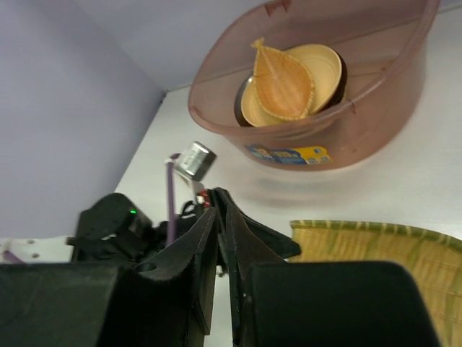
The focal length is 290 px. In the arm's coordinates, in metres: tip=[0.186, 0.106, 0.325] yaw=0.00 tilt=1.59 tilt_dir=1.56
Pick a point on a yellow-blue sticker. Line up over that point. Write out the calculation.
Yellow-blue sticker: at (307, 155)
Spot straight below the gripper: (363, 327)
Error right in the picture ≈ 0.002 m
Error up in the picture ≈ 0.223 m
Picture right, in the arm's axes = (cos(yaw), sin(yaw)) = (cos(0.00), sin(0.00)) = (1.000, 0.000)
Picture up, in the arm's axes = (-sin(yaw), cos(yaw)) = (0.000, 1.000)
Move = error right × picture right + error up × picture up = 0.002 × (1.000, 0.000) + 0.223 × (0.000, 1.000) = (0.002, 0.223) m
Goal = tip + move = (0.186, 0.106) + (0.002, 0.223) = (0.188, 0.329) m
Length of the move = √(0.002² + 0.223²) = 0.223 m
Lined up to begin with (within 0.02 m)? 0.223 ≥ 0.02, so no
